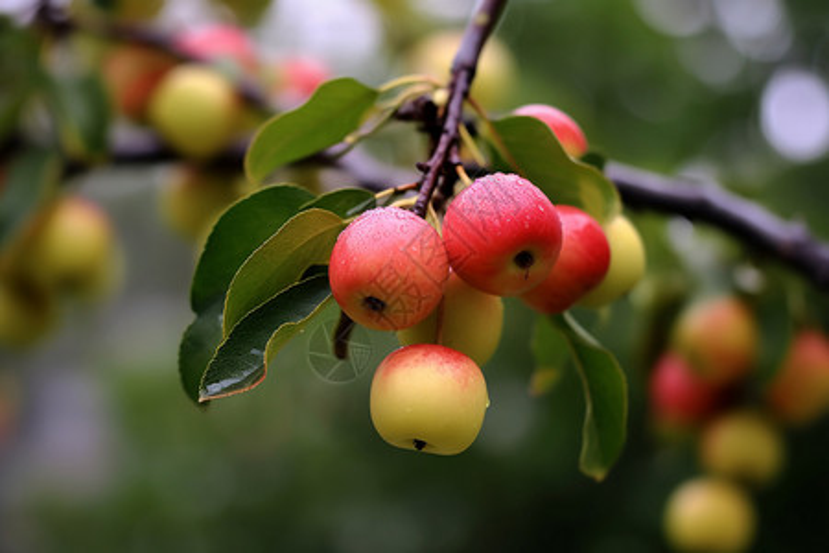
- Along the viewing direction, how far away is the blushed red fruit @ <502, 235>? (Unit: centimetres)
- 31.3 centimetres.
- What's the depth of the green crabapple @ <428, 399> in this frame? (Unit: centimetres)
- 31.1 centimetres.
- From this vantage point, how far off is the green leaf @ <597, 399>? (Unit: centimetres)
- 37.5 centimetres.
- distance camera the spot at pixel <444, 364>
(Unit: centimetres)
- 31.7 centimetres.
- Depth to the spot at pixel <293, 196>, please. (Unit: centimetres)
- 34.9 centimetres.
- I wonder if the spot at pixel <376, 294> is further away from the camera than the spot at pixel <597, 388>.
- No.
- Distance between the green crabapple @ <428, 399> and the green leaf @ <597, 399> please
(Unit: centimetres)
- 8.2 centimetres.
